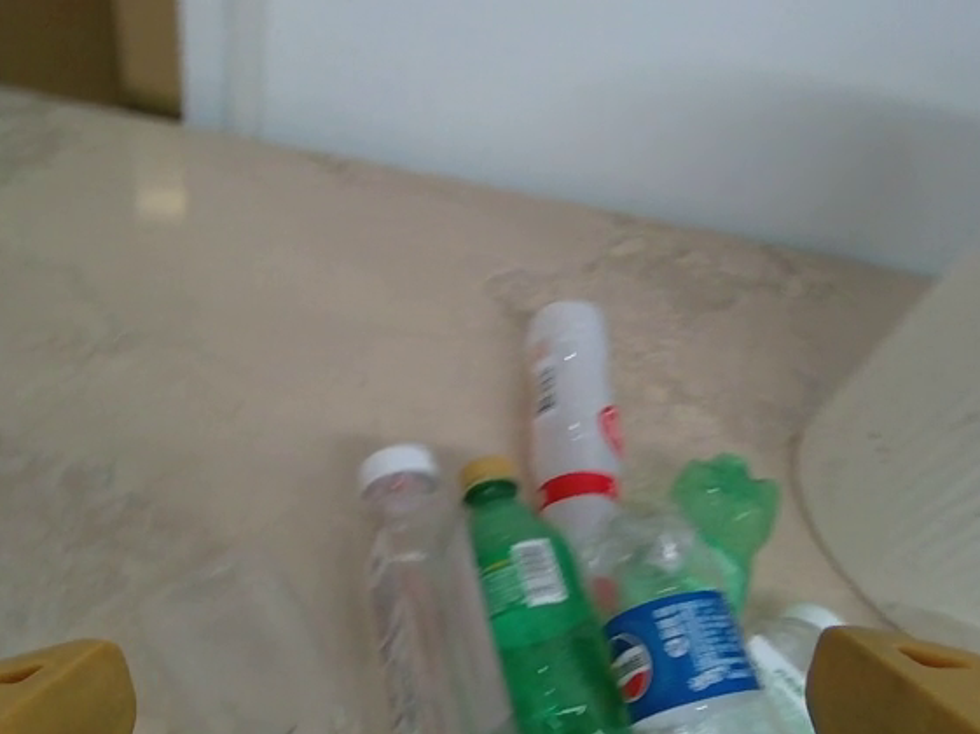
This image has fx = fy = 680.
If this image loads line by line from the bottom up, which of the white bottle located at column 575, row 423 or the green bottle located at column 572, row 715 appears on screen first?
The green bottle.
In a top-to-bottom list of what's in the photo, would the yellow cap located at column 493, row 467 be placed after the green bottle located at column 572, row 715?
No.
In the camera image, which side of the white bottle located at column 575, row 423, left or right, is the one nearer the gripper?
Left.
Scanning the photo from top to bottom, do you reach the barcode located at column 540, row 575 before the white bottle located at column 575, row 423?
No.
